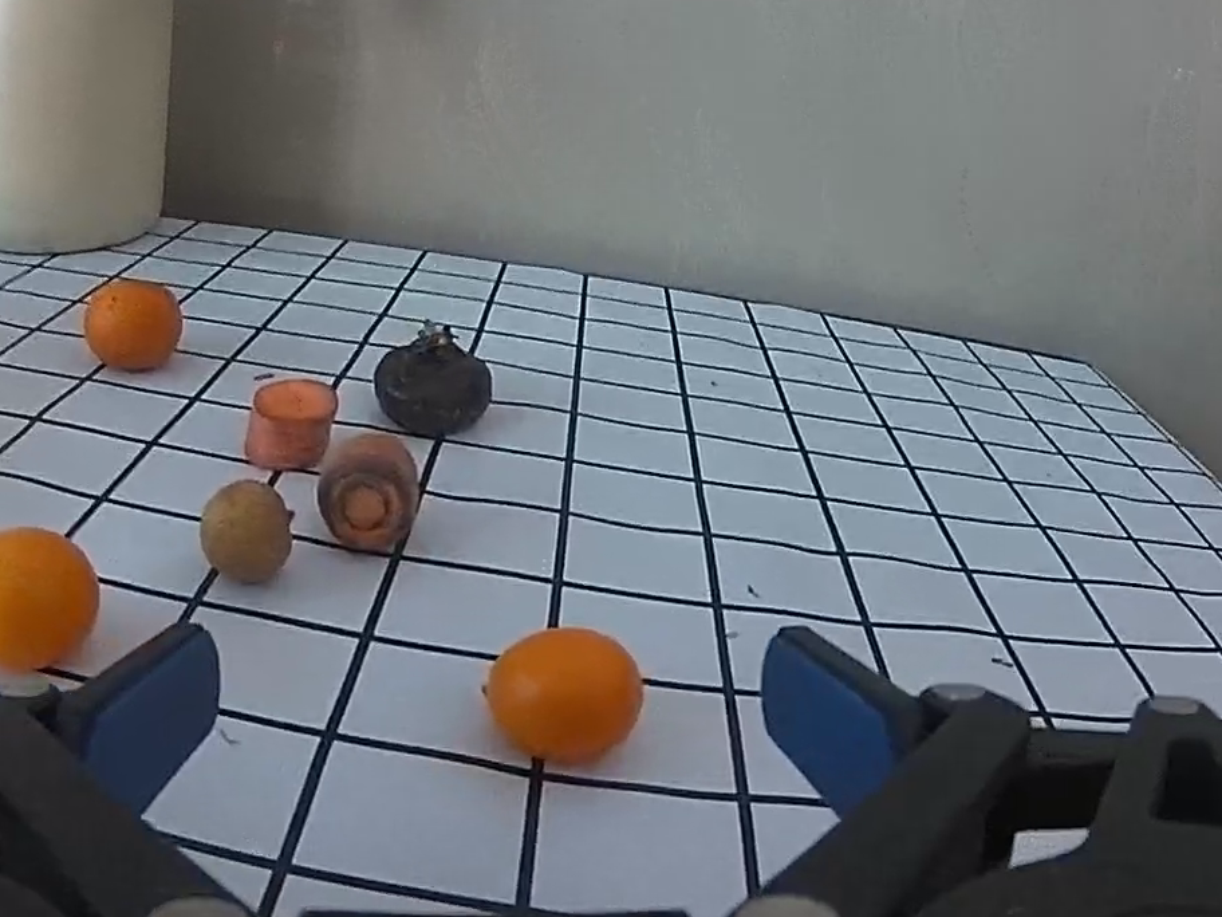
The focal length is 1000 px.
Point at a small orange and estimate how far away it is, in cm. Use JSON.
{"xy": [563, 692], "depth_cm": 20.6}
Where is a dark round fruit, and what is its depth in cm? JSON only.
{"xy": [433, 386], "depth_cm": 35.8}
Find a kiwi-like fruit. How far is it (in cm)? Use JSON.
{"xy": [247, 528], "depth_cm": 25.4}
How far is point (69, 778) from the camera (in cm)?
7.2
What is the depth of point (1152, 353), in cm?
58.4
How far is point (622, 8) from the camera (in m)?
0.554
